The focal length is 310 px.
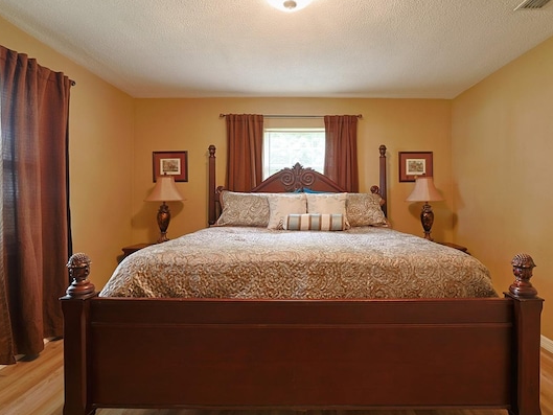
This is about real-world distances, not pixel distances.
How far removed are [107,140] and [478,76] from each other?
3.97 meters

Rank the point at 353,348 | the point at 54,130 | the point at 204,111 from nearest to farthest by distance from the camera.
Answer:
the point at 353,348 < the point at 54,130 < the point at 204,111

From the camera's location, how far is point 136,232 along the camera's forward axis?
3.93 metres

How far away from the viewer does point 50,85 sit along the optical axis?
248cm

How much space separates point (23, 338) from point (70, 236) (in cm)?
81

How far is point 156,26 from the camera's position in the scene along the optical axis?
7.45 feet

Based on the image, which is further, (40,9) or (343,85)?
(343,85)

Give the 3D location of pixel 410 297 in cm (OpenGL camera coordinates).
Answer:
(65, -43, -146)

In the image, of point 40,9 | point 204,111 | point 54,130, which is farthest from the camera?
point 204,111

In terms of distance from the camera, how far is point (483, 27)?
2197mm

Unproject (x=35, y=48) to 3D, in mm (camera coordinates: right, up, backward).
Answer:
(-1885, 1244, -2450)

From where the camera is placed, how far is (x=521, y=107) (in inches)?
103

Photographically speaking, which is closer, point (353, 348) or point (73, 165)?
point (353, 348)

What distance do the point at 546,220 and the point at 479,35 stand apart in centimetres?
153

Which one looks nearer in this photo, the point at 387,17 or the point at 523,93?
the point at 387,17

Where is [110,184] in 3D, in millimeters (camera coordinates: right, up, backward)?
(-1827, 254, -3440)

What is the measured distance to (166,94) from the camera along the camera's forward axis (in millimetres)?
3763

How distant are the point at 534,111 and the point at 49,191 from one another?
3979 mm

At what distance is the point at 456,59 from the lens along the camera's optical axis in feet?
8.91

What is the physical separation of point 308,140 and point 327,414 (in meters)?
2.97

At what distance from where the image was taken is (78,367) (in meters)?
1.41

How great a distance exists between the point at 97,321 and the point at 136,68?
2.51 m

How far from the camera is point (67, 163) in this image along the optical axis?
2679mm
